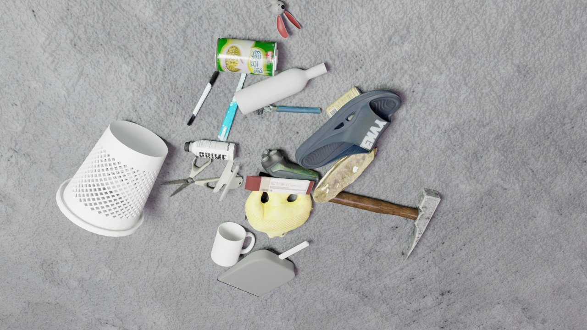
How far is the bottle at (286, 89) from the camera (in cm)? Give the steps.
Opposite edges: (237, 104), (326, 67)
Actual span across the view: about 20.2 cm
Apparent span = sqrt((326 - 237)^2 + (104 - 67)^2) = 96 px
Focal length: about 420 px
Depth = focal length * actual span / apparent span = 420 * 20.2 / 96 = 88.4 cm
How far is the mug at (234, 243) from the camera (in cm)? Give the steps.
Opposite edges: (237, 223), (225, 267)
Actual span across the view: about 11.9 cm
Apparent span = sqrt((237 - 225)^2 + (267 - 223)^2) = 46 px
Depth = focal length * actual span / apparent span = 420 * 11.9 / 46 = 108.7 cm
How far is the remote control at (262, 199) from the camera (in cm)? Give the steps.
Opposite edges: (262, 171), (246, 220)
Actual span across the view: about 12.8 cm
Apparent span = sqrt((262 - 246)^2 + (220 - 171)^2) = 52 px
Depth = focal length * actual span / apparent span = 420 * 12.8 / 52 = 103.4 cm
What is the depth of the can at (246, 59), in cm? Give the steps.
Opposite edges: (215, 54), (277, 59)
Actual span across the view: about 12.6 cm
Apparent span = sqrt((277 - 215)^2 + (59 - 54)^2) = 62 px
Depth = focal length * actual span / apparent span = 420 * 12.6 / 62 = 85.4 cm
